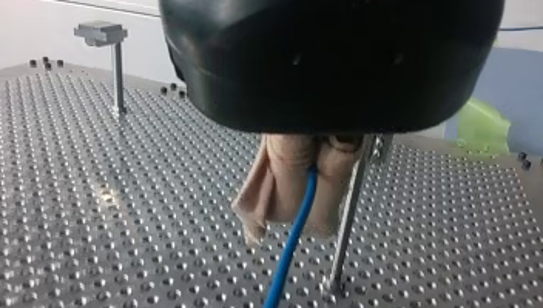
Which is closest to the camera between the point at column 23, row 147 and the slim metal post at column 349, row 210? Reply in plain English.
Out of the point at column 23, row 147 and the slim metal post at column 349, row 210, closest to the camera is the slim metal post at column 349, row 210.

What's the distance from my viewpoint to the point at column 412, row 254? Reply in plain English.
The range from the camera to the point at column 412, row 254 is 39.2 cm.

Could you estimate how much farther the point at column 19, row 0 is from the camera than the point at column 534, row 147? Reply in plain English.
The front-to-back separation from the point at column 534, row 147 back to the point at column 19, row 0 is 60.4 cm.

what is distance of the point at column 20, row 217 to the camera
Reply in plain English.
The camera sees the point at column 20, row 217 at a depth of 38.2 cm.

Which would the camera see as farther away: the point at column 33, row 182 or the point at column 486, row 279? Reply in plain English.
Of the point at column 33, row 182 and the point at column 486, row 279, the one with the larger depth is the point at column 33, row 182.

